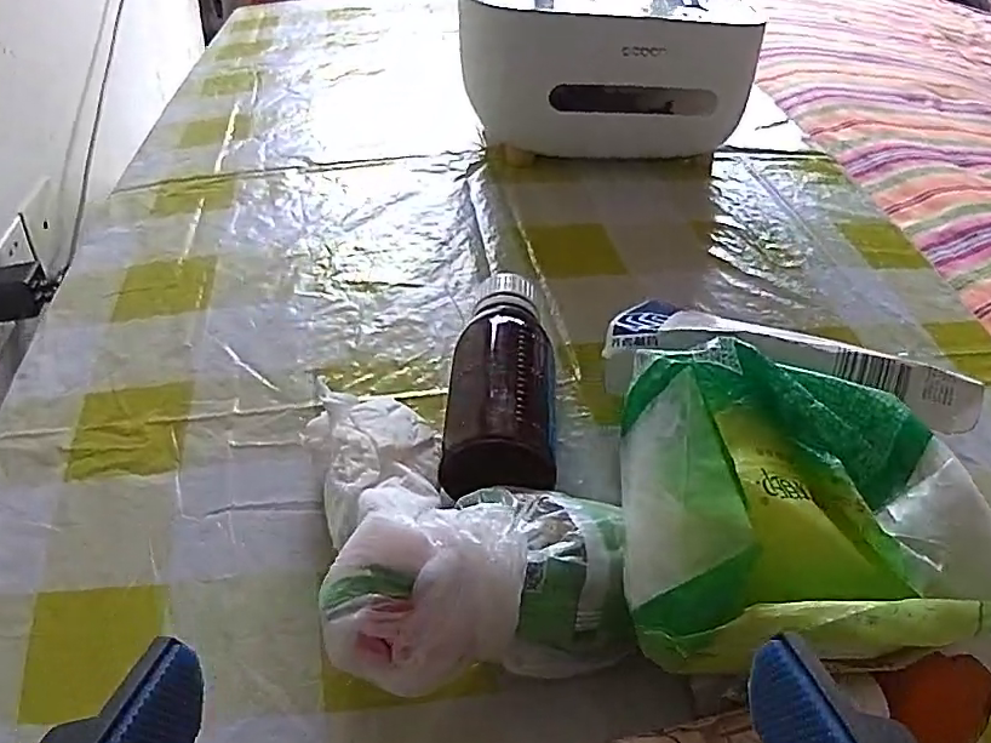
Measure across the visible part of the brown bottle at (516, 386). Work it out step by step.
Physical size ≈ 4.1 cm
Endpoints: (448, 386), (556, 386)
Apparent size = 556 - 448 = 108 px
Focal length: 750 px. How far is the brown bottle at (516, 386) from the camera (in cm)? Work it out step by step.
Depth = focal length · physical size / apparent size = 750 · 4.1 / 108 = 28.5 cm
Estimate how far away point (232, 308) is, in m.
0.371
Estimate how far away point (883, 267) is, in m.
0.418
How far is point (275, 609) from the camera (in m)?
0.253
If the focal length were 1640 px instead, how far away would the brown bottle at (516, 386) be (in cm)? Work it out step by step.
Depth = focal length · physical size / apparent size = 1640 · 4.1 / 108 = 62.3 cm
